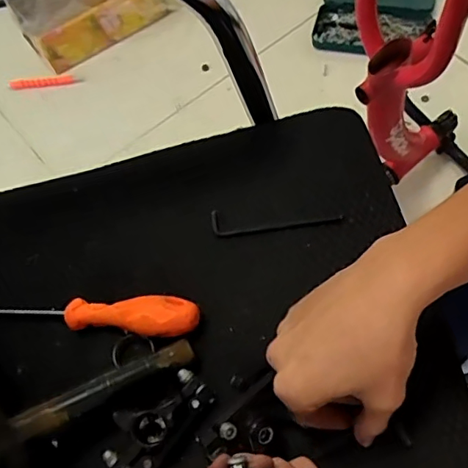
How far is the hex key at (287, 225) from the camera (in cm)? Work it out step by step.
Edge pixels: (210, 217), (343, 222)
Actual size ≈ 11.3 cm
Size in the image = √((343 - 210)² + (222 - 217)²) = 133 px
Focal length ≈ 520 px
Distance from the camera = focal length × actual size / size in the image = 520 × 11.3 / 133 = 44.2 cm
